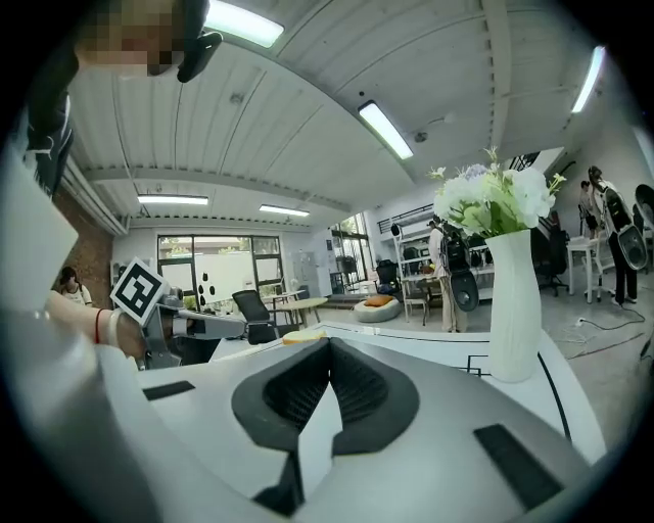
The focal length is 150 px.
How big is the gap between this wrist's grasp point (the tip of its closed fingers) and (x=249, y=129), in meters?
2.39

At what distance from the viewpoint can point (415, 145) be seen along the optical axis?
6.778 ft

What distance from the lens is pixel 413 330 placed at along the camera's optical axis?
1.99 metres

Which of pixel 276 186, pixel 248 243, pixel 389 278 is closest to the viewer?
pixel 276 186

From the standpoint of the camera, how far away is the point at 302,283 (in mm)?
4719

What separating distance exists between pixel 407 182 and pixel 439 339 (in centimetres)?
395.8

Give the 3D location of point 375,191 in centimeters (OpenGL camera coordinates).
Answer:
(116.6, 187.2, -364.4)

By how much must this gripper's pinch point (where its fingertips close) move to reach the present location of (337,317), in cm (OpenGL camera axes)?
(19.0, -120.2, -343.7)

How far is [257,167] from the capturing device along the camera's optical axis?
2.15 metres

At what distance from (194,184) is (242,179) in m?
0.83

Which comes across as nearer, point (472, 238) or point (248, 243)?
point (472, 238)

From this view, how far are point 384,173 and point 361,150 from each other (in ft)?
3.06

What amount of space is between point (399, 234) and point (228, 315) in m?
4.69

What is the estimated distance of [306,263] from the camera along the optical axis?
4.92 metres

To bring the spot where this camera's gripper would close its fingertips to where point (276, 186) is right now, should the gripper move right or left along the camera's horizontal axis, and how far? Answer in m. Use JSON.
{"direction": "left", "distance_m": 1.073}

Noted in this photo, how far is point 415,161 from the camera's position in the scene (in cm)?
251.6

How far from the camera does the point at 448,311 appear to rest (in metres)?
1.59

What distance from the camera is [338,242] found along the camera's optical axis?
210.57 inches

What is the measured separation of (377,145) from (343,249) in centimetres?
372.5

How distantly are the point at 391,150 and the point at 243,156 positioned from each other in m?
2.34

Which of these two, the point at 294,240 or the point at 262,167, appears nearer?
the point at 262,167

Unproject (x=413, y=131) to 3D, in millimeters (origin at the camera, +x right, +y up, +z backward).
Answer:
(1271, 2037, -1741)

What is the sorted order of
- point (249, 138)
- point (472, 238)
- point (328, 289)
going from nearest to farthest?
point (249, 138), point (472, 238), point (328, 289)

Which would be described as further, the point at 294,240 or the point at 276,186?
the point at 294,240

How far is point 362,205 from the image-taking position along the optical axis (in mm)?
4189

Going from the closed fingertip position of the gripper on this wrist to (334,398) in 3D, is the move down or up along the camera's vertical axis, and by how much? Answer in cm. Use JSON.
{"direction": "down", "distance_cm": 18.9}

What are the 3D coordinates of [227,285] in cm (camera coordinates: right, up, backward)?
(-285.1, -58.6, -379.7)
